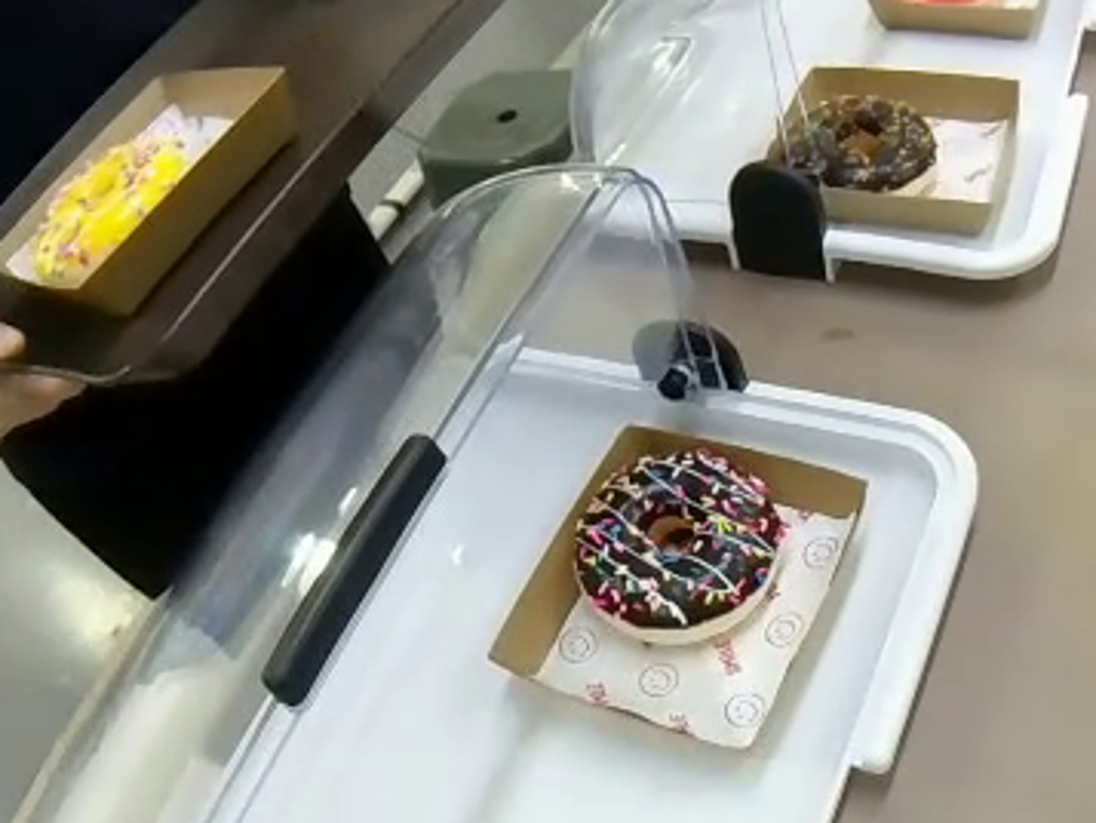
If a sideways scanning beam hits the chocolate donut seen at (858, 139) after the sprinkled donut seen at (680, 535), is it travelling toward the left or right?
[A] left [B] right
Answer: B
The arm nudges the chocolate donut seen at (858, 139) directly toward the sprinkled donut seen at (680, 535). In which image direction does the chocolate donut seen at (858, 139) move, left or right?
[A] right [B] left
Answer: B
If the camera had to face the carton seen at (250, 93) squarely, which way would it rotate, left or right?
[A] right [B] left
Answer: B
